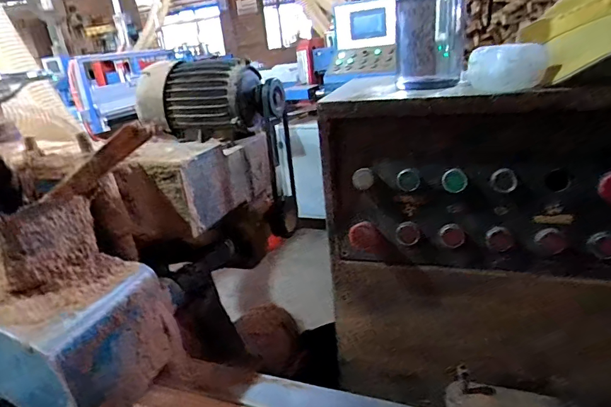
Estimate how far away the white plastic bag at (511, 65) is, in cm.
46.5
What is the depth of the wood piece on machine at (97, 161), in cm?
59.1
